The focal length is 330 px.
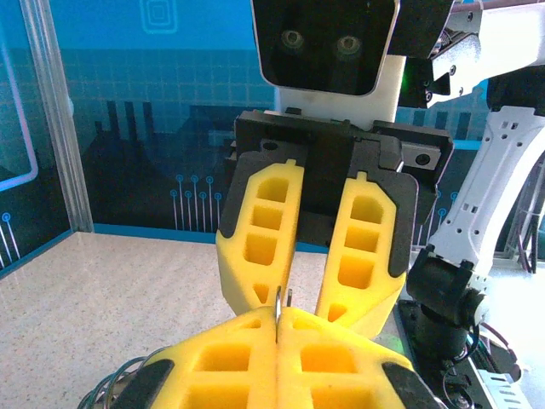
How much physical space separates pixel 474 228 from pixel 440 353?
17.3cm

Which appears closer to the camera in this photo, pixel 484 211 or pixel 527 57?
pixel 527 57

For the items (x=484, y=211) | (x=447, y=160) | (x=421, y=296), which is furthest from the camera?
(x=421, y=296)

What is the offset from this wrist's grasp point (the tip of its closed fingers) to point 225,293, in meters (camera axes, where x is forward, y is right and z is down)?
(0.024, -0.018, -0.003)

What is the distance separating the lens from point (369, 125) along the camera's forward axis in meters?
0.15

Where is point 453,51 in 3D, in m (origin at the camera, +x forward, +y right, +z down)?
(0.216, 0.119, -0.100)

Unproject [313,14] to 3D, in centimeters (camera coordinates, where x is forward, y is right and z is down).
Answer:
(9.9, 1.2, -5.7)

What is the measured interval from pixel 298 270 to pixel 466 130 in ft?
1.41

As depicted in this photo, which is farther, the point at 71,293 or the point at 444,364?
the point at 71,293

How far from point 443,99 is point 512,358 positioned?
16.29 inches

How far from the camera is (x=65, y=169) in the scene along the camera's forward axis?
77.4cm

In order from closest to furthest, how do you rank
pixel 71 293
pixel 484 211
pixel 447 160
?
1. pixel 447 160
2. pixel 484 211
3. pixel 71 293

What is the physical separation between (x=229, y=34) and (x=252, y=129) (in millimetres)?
587

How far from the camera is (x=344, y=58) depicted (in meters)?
0.11

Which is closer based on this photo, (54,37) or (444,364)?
(444,364)

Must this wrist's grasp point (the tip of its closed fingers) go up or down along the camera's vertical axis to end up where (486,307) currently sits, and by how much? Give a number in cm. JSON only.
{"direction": "down", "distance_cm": 9.0}

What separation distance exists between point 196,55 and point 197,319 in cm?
50.4

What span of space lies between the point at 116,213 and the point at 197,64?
0.42 meters

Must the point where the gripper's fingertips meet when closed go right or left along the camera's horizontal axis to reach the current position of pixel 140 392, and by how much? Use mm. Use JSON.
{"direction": "left", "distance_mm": 23}

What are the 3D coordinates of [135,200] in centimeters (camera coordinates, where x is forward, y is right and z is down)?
(81.2, -33.5, -0.8)

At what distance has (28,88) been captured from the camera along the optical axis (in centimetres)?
68.1

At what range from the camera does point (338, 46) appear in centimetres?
10.6

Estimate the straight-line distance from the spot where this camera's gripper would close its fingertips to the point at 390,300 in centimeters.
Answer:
3.7

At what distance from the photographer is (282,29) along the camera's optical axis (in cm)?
10.5

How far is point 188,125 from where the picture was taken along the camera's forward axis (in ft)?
2.38

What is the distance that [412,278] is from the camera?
42.1 centimetres

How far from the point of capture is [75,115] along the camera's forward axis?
29.60 inches
